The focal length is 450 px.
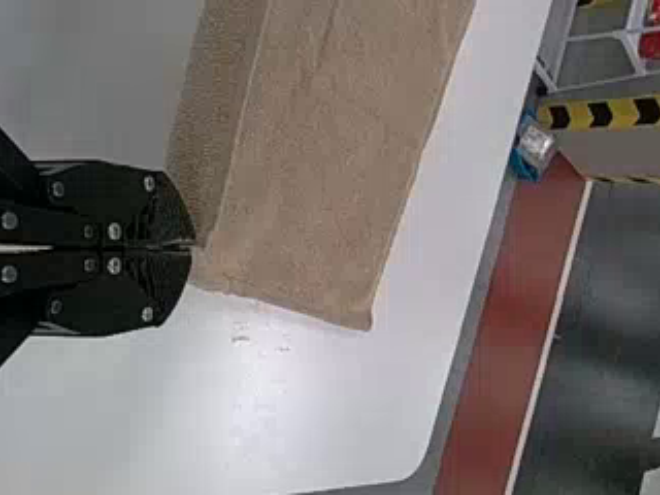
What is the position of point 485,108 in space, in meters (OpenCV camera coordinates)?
(0.191, -0.171, 0.543)

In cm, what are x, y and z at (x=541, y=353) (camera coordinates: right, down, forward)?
(131.3, 66.0, 273.5)

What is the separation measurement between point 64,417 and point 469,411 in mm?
2243

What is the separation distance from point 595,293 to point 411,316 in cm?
330.9

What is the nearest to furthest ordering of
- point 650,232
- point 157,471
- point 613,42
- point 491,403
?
point 157,471, point 613,42, point 491,403, point 650,232

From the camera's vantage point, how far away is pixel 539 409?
284.2 centimetres

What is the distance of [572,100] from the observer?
2.12 m

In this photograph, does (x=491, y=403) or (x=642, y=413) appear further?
(x=642, y=413)

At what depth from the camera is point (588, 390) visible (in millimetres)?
3438

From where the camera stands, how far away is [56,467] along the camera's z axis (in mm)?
293

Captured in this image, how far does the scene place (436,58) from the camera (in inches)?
18.02

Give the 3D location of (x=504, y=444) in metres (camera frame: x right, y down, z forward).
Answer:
(1.010, 1.141, 2.555)

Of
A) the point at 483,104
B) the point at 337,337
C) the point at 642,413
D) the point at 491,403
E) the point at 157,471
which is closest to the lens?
the point at 157,471

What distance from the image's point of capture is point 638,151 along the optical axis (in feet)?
7.21

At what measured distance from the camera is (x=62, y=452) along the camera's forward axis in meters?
0.29

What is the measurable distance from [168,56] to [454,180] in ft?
1.12

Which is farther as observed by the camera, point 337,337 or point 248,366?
point 337,337

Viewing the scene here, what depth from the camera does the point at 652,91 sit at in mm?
1864

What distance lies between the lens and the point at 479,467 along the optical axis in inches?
94.43

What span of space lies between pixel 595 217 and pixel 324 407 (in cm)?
318.9

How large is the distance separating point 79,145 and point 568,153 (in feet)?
8.82

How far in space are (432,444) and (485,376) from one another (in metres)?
0.48

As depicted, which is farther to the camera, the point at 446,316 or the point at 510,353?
the point at 510,353
